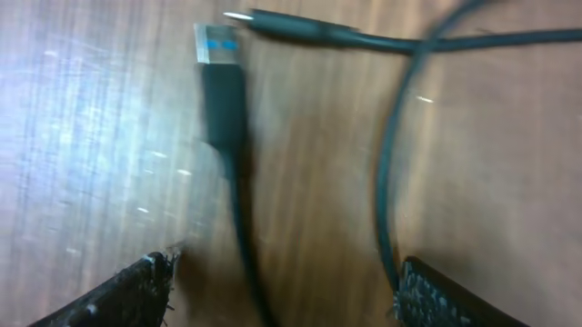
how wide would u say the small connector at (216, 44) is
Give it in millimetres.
15 mm
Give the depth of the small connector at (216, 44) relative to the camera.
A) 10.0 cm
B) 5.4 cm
A) 10.0 cm
